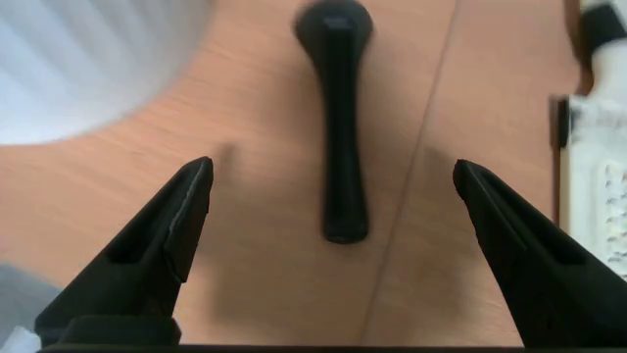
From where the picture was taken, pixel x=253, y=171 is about 16.6 centimeters away.
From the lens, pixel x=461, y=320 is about 15.9 centimeters away.
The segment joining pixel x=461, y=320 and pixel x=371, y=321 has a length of 4.6 centimeters.
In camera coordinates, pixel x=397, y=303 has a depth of 16.0 centimeters.
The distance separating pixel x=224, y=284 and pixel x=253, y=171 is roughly 5.9 centimeters.
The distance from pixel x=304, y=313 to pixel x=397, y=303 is 4.7 centimeters.
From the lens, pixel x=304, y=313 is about 15.7 centimeters away.
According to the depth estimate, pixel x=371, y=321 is 15.7 centimeters from the camera.
